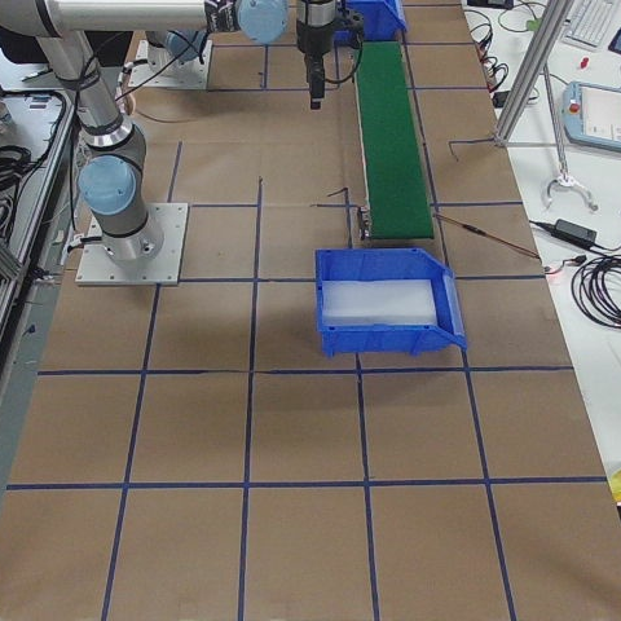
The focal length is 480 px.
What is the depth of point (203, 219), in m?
1.277
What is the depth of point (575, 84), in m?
1.616
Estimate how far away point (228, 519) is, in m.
0.914
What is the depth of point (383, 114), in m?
1.382
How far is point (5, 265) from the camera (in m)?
1.924
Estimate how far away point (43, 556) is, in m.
0.884
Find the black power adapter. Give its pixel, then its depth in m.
(567, 230), 1.329 m
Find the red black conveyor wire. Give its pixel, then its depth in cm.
(470, 228), 125.6 cm
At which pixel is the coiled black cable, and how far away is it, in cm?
(588, 283), 125.0 cm
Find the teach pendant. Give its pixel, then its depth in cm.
(598, 115), 153.0 cm
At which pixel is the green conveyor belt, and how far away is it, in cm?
(397, 202), 121.1 cm
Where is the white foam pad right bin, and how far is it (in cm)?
(343, 302), 111.3 cm
